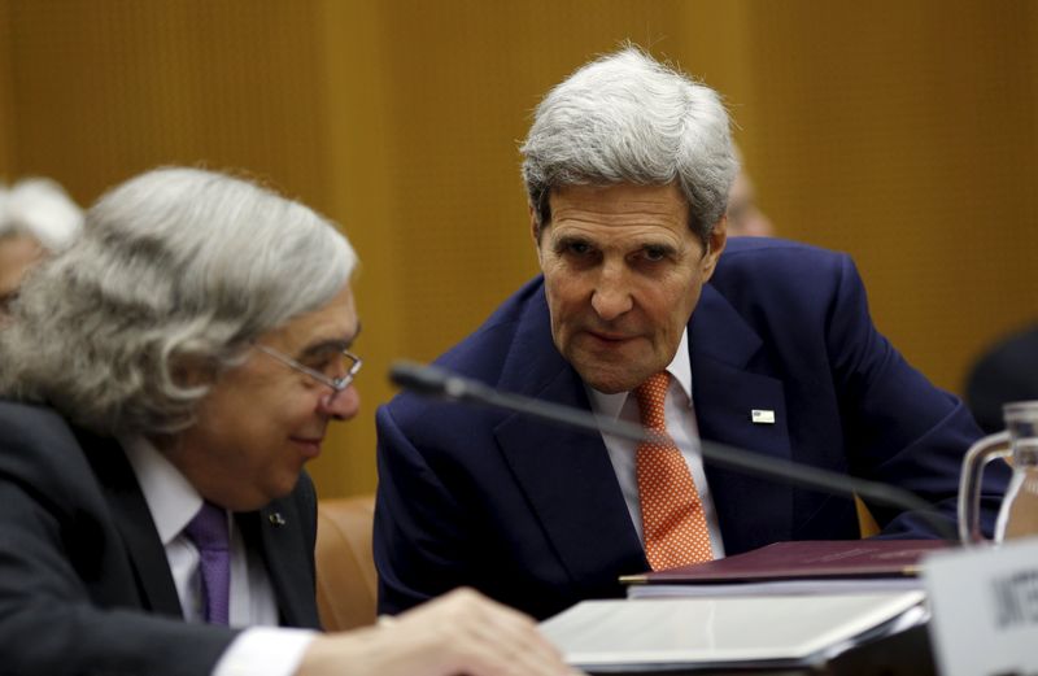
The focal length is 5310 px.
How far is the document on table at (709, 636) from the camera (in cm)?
392.5
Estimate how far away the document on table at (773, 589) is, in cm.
403.3
